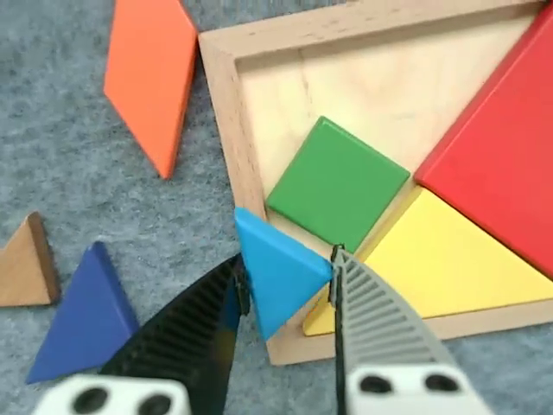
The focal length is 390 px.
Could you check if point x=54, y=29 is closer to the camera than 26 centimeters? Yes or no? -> Yes.
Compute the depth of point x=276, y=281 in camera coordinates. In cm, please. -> About 11.8 centimeters.
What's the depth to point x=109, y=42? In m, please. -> About 0.129 meters.
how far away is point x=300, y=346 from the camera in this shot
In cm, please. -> About 15.0 centimeters.
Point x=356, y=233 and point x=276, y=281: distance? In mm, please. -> About 35 millimeters.
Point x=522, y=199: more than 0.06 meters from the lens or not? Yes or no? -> Yes.
